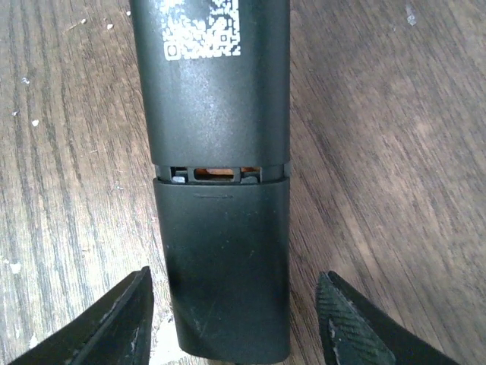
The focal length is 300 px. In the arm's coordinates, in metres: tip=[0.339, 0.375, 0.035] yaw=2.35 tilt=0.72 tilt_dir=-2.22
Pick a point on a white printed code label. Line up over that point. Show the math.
White printed code label: pixel (200, 28)
Going straight down, the gripper lands at: (246, 289)
Error right in the image ~ -0.006 m
Error up in the image ~ 0.058 m
Image right, in the arm's axes = (cos(yaw), sin(yaw)) = (cos(2.35), sin(2.35)) = (-0.703, 0.711)
Image up, in the arm's axes = (-sin(yaw), cos(yaw)) = (-0.711, -0.703)
Move = error right * image right + error up * image up = -0.006 * (-0.703, 0.711) + 0.058 * (-0.711, -0.703) = (-0.037, -0.045) m
Target = tip + move = (0.339, 0.375) + (-0.037, -0.045) = (0.302, 0.330) m
Length of the move = sqrt((-0.037)**2 + (-0.045)**2) = 0.058 m
Lined up already (within 0.02 m)? 0.058 >= 0.02, so no
